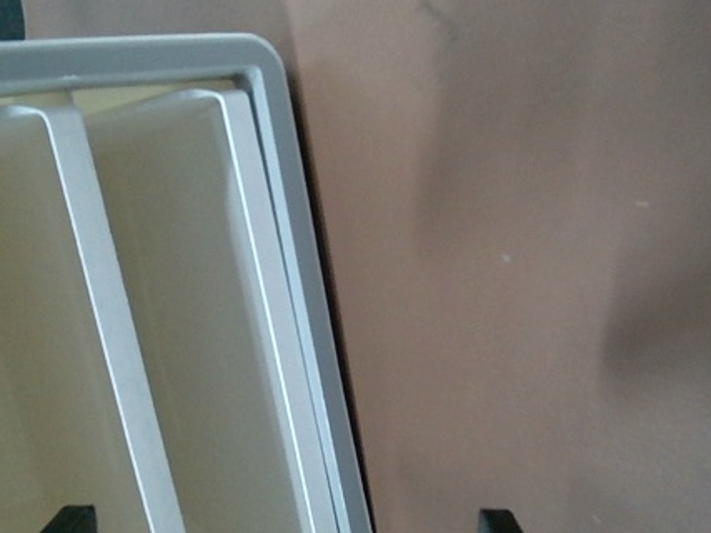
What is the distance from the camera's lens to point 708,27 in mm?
143

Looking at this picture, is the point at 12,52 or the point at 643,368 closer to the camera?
the point at 643,368

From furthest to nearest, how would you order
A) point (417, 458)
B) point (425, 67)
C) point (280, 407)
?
point (280, 407) → point (417, 458) → point (425, 67)

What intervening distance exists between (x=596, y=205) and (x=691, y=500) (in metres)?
0.080

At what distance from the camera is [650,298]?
0.164 m

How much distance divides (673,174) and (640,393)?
5.8 cm

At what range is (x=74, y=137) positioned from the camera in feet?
0.708

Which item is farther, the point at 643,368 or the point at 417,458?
the point at 417,458

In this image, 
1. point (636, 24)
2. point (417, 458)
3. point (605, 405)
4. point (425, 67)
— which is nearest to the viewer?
point (636, 24)

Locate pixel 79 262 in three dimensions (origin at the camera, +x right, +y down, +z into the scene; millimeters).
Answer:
(-96, -1, 221)

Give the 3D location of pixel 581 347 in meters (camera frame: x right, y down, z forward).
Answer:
(0.064, 0.023, 0.183)

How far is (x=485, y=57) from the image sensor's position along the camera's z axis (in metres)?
0.190

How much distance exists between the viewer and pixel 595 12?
6.39 inches

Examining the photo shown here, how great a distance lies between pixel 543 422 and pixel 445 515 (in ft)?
0.233

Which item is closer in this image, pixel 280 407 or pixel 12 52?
pixel 12 52

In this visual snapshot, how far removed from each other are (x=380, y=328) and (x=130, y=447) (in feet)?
0.340

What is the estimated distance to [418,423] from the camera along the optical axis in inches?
9.75

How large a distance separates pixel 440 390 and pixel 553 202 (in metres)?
0.085

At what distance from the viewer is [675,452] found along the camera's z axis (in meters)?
0.167

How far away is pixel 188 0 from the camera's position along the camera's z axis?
32.3 centimetres

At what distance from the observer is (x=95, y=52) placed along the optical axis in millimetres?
213

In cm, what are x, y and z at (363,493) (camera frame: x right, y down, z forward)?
(0.4, 10.3, 28.6)

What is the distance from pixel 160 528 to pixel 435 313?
5.10 inches
